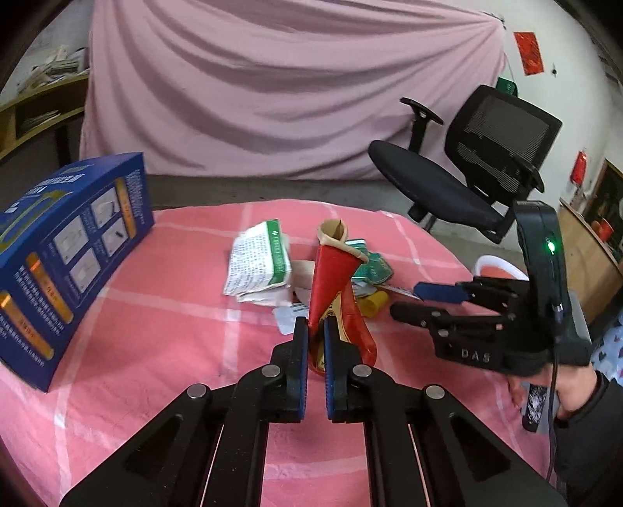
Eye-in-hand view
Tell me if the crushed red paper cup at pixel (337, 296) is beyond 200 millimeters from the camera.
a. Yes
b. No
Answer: b
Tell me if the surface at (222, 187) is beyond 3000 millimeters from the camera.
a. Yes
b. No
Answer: b
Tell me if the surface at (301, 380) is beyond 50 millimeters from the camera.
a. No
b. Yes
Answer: b
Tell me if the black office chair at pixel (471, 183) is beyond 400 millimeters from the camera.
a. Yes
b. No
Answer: a
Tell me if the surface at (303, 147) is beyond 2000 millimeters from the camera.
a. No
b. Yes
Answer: a
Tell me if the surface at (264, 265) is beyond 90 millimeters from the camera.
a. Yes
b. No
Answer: a
